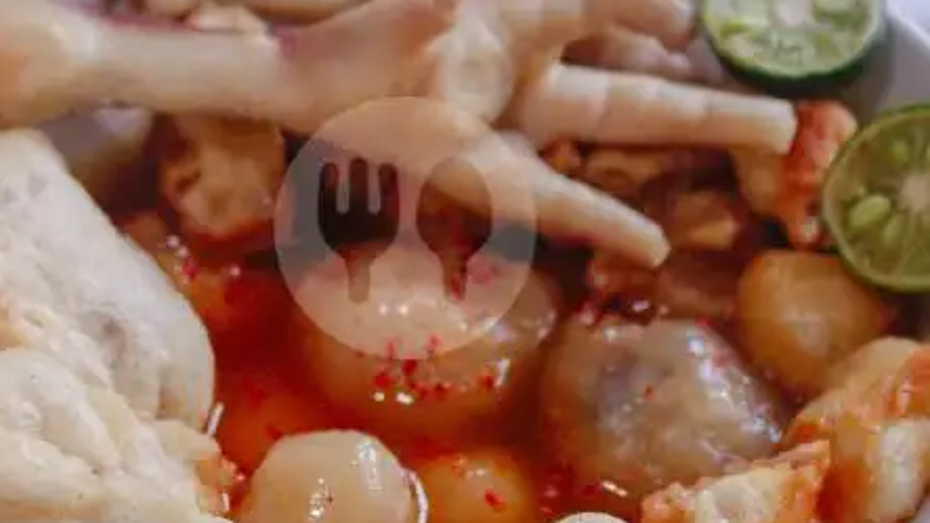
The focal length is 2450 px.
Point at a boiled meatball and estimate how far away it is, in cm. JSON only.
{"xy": [423, 339], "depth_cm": 37.4}
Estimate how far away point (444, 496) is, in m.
0.361
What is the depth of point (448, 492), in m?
0.361
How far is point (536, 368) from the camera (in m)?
0.380
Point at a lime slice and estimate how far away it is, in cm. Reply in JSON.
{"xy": [794, 17], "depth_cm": 40.2}
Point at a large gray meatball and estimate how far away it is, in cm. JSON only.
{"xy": [653, 406], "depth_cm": 36.5}
